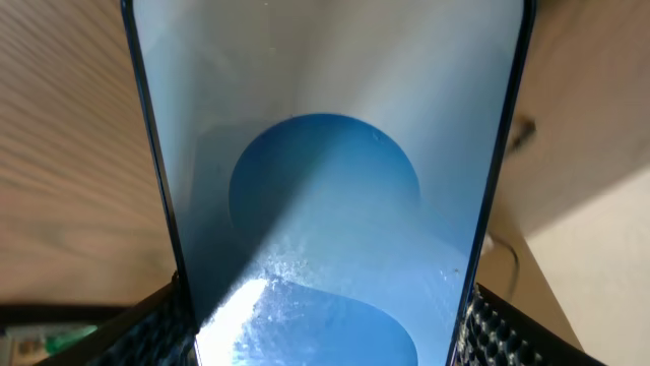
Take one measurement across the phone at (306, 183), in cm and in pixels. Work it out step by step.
Physical size ≈ 7.4 cm
Endpoints: (159, 183), (495, 183)
Size in the image = 495 - 159 = 336 px
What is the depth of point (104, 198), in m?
0.181
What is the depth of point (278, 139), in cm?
6.9
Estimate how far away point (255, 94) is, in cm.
6.5
